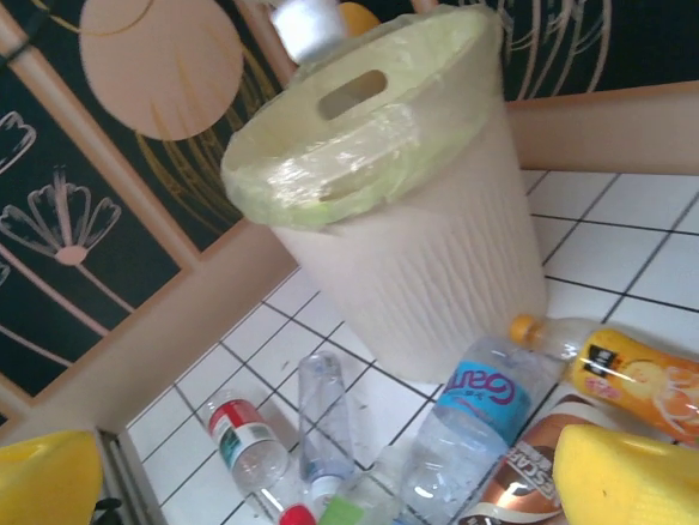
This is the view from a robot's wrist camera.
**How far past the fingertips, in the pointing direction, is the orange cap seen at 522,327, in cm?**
~31.6 cm.

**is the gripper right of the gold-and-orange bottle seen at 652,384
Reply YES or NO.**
NO.

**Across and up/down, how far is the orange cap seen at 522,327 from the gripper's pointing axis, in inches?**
7.7 in to the right; 6.7 in down.

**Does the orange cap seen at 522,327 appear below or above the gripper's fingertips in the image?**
Above.

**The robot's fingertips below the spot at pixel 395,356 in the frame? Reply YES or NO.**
YES.

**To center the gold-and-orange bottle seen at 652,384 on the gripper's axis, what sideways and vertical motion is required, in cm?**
24.3 cm to the right; 14.8 cm down.

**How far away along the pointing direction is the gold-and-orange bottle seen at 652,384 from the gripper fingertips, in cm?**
~20.4 cm.

